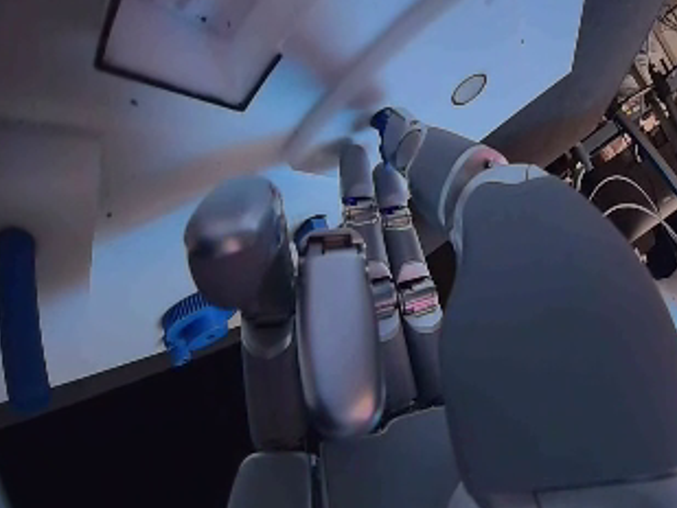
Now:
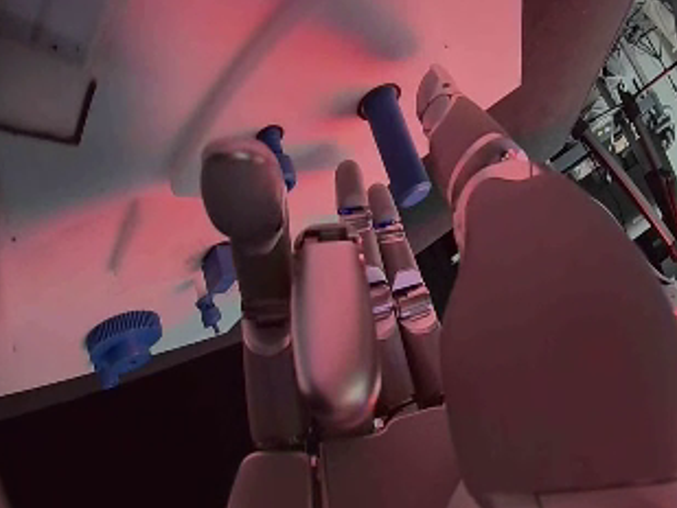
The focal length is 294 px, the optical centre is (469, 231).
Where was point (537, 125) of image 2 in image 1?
[578, 108]
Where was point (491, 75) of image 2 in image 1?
[551, 64]
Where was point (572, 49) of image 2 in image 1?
[616, 38]
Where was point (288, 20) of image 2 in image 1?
[418, 20]
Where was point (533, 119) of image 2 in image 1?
[575, 102]
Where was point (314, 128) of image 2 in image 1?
[415, 111]
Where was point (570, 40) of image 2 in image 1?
[615, 31]
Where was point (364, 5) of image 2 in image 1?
[475, 10]
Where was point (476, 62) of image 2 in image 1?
[542, 54]
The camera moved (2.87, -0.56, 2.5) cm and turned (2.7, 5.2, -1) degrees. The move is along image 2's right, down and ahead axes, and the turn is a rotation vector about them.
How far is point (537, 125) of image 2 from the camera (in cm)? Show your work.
Same point in image 1: (578, 108)
Lens distortion: too large to triangulate
Depth: about 36.0 cm
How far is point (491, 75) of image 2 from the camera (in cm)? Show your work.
Same point in image 1: (551, 64)
Lens distortion: too large to triangulate
Depth: about 18.4 cm
